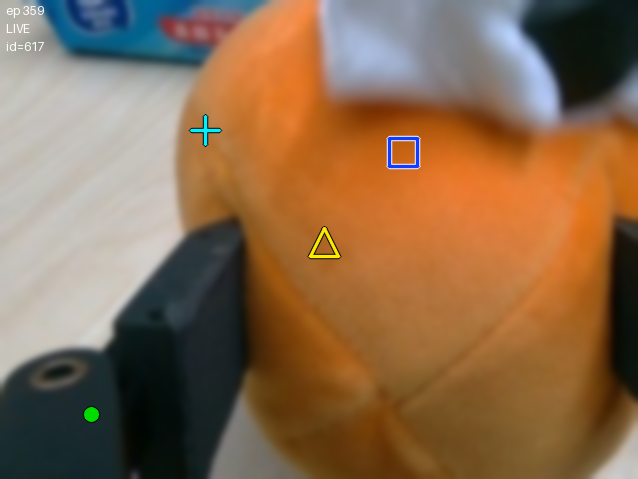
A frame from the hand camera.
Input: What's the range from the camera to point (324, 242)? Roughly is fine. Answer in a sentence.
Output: The photo places point (324, 242) at a depth of 8 centimeters.
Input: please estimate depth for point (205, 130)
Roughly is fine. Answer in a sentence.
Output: The camera sees point (205, 130) at a depth of 9 centimeters.
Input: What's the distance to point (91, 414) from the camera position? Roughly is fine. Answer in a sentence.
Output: The range from the camera to point (91, 414) is 6 centimeters.
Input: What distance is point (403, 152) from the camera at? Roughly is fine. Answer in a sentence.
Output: From the viewpoint of this photo, point (403, 152) is 8 centimeters away.
